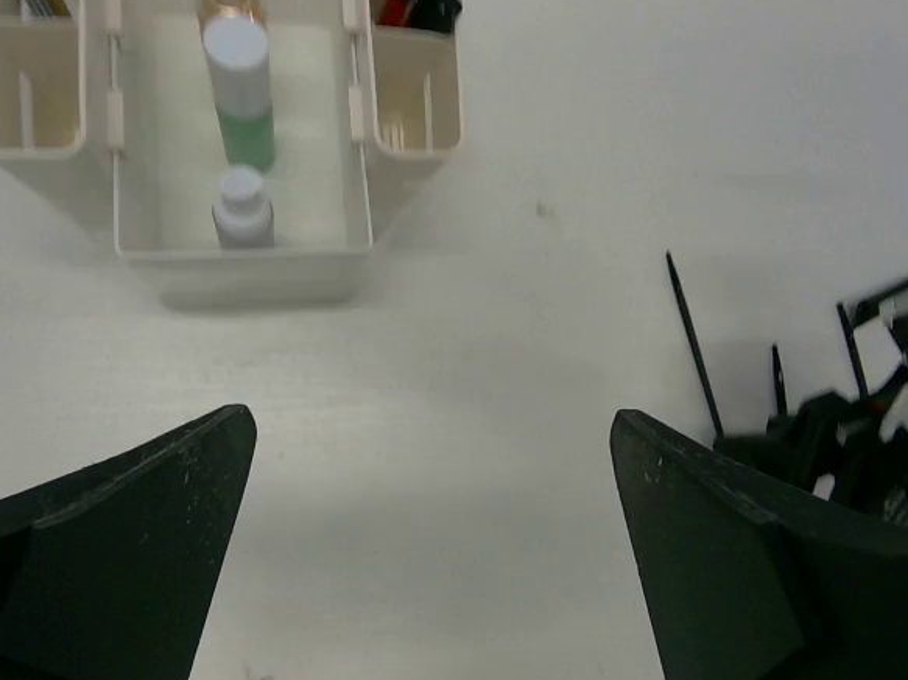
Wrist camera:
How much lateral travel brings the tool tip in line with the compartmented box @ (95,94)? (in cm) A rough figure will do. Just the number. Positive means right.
-15
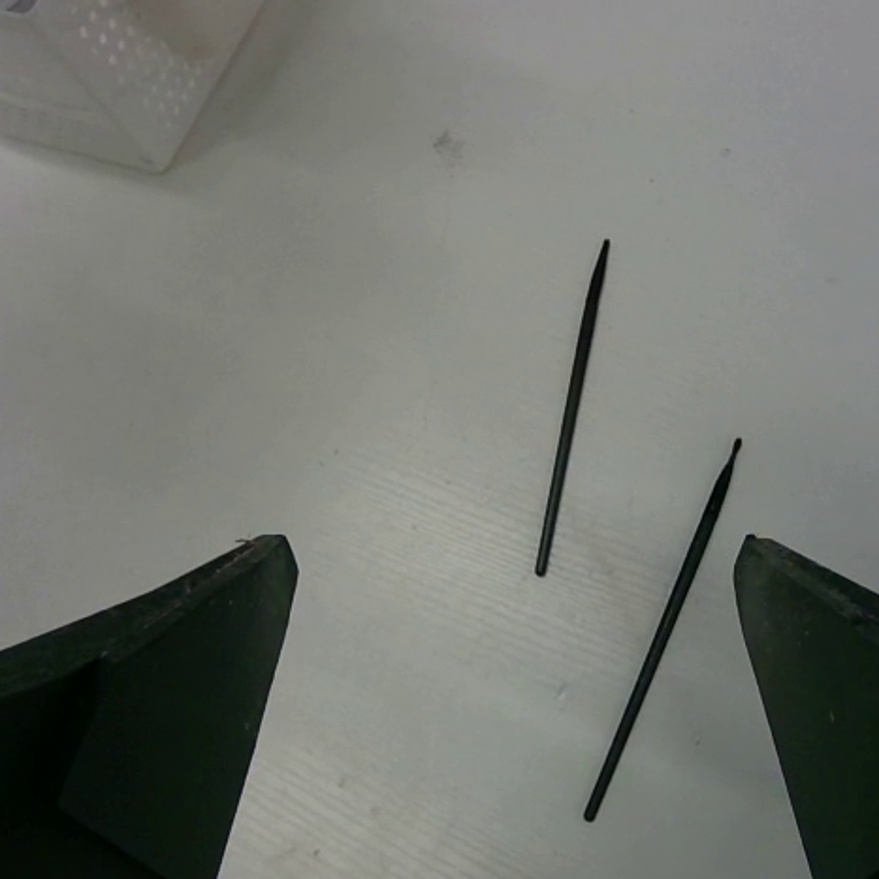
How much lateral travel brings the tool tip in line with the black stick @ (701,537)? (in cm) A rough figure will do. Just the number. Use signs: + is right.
8
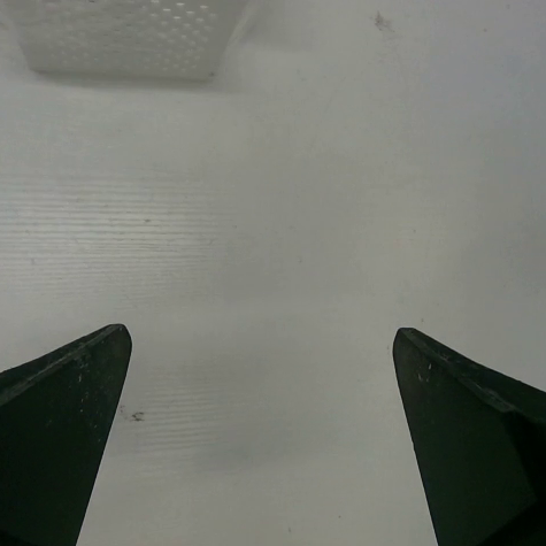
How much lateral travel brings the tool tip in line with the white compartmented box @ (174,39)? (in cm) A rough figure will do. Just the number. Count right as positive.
-6
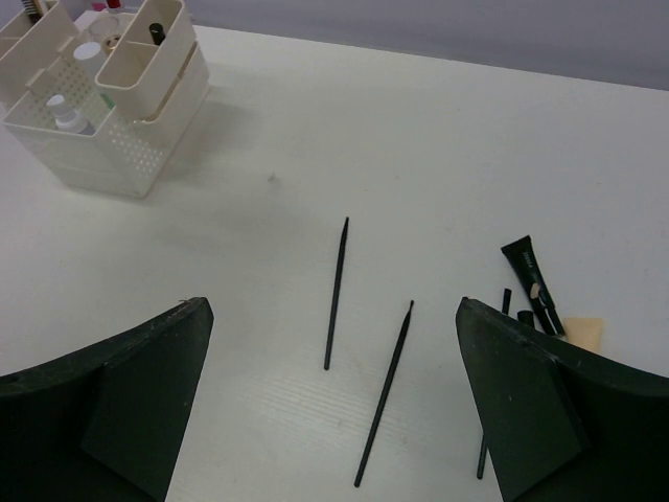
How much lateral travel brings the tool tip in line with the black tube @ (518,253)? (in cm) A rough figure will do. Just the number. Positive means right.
18
